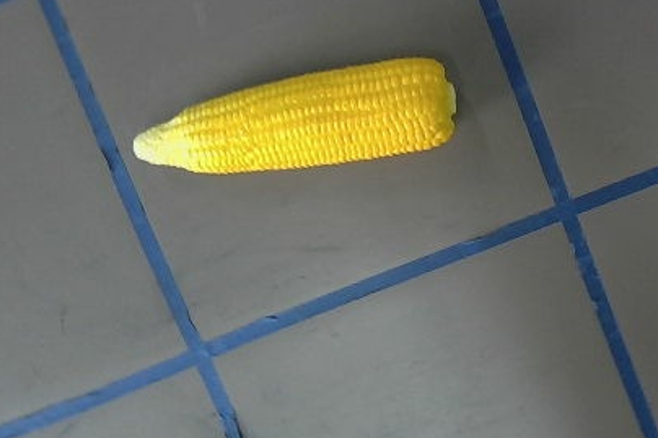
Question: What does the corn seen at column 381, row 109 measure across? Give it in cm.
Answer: 4.7 centimeters

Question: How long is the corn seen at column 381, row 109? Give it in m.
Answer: 0.182 meters

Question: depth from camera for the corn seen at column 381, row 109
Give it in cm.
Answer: 39.6 centimeters

